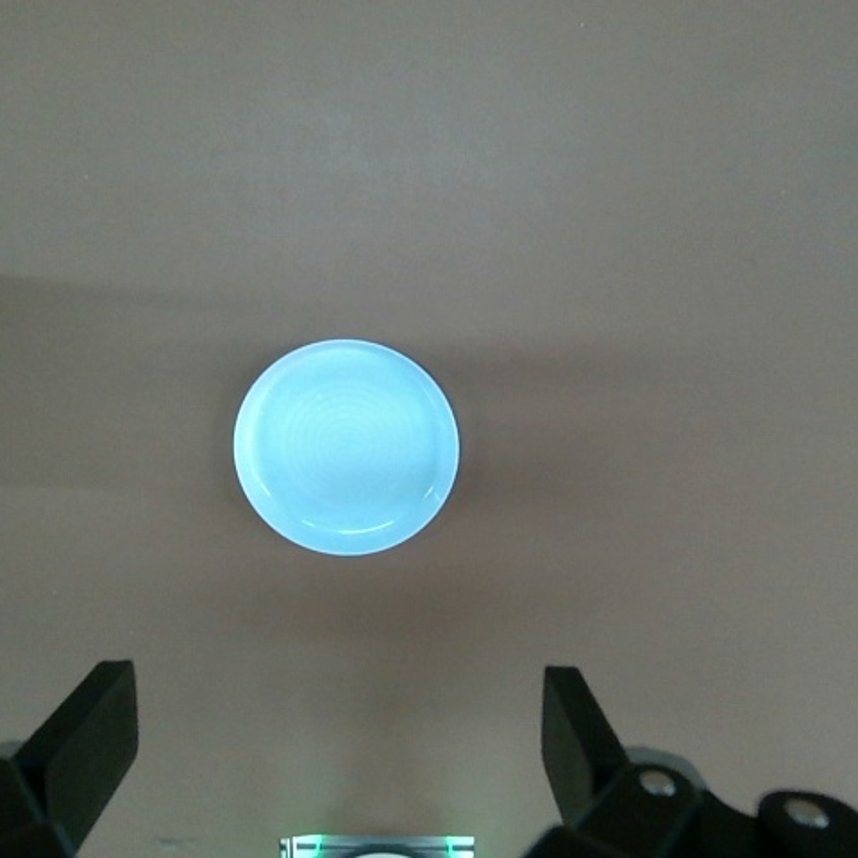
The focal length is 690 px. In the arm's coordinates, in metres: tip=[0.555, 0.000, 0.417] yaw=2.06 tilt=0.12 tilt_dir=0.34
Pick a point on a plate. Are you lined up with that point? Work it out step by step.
Plate: at (345, 437)
Where the gripper would land: (382, 387)
Error right in the image ≈ -0.031 m
Error up in the image ≈ -0.041 m
Image right, in the arm's axes = (cos(yaw), sin(yaw)) = (cos(2.06), sin(2.06)) = (-0.470, 0.883)
Image up, in the arm's axes = (-sin(yaw), cos(yaw)) = (-0.883, -0.470)
Move = error right × image right + error up × image up = -0.031 × (-0.470, 0.883) + (-0.041) × (-0.883, -0.470) = (0.051, -0.008) m
Goal = tip + move = (0.555, 0.000) + (0.051, -0.008) = (0.606, -0.008) m
Length of the move = √(0.051² + (-0.008)²) = 0.052 m
Lined up (within 0.02 m)? 0.052 ≥ 0.02, so no
